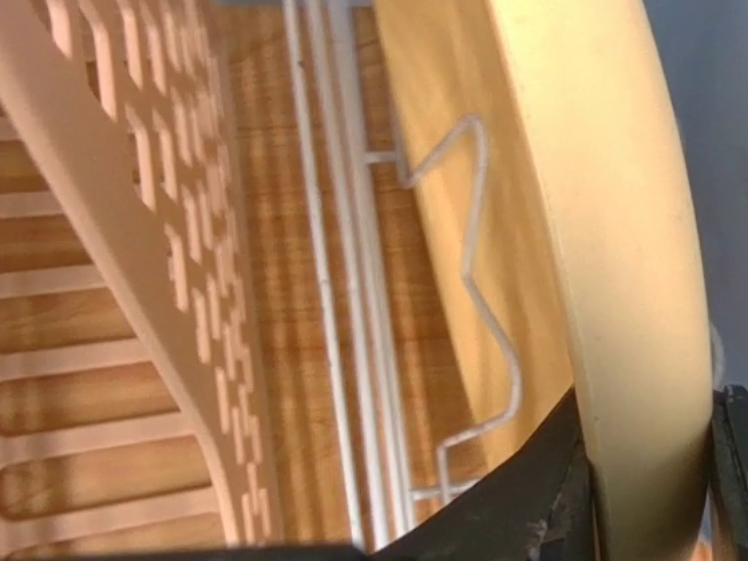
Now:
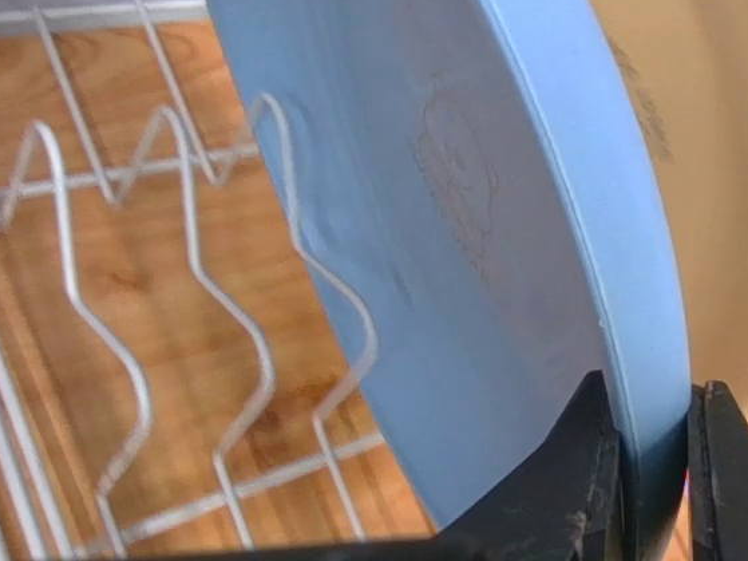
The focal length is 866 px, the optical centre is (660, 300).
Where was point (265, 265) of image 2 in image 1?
hidden
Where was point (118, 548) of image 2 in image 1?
[438, 495]
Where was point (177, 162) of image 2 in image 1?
hidden
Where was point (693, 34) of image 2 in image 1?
out of view
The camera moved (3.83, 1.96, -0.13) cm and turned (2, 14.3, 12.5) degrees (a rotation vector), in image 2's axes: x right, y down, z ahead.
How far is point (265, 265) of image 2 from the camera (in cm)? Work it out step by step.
Same point in image 1: hidden, so can't triangulate
Depth by eye: about 29.6 cm
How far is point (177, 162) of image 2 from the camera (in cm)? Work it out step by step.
Same point in image 1: hidden, so can't triangulate
Depth by eye: about 28.9 cm
